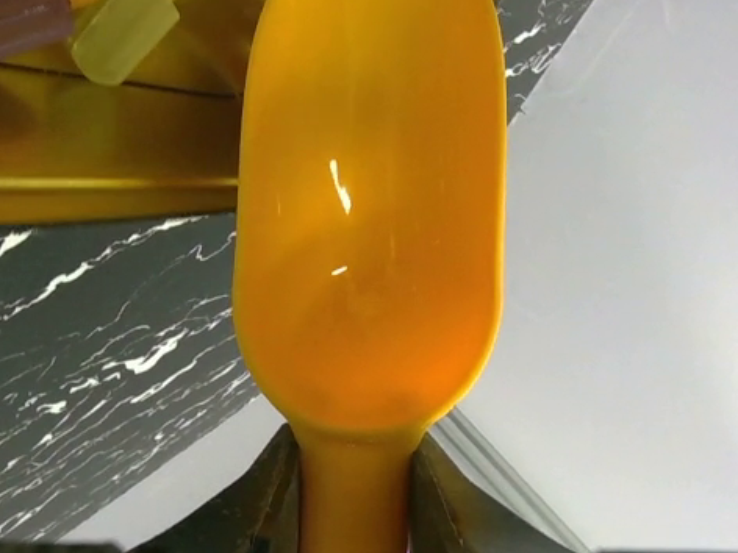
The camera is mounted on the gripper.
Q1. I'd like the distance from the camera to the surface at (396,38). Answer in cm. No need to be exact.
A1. 11 cm

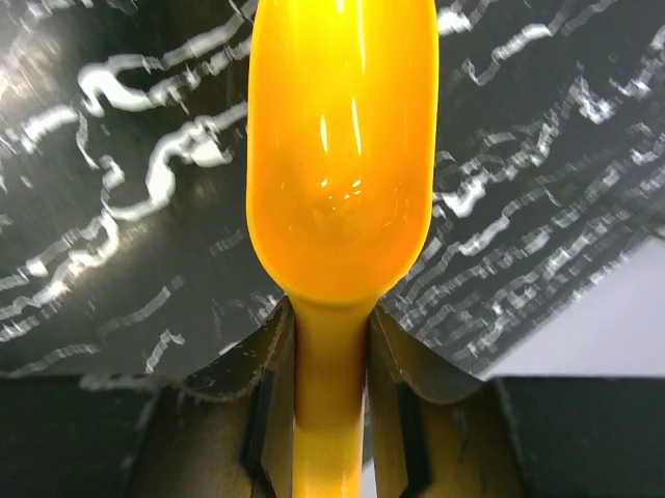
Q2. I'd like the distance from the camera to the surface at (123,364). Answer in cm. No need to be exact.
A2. 24 cm

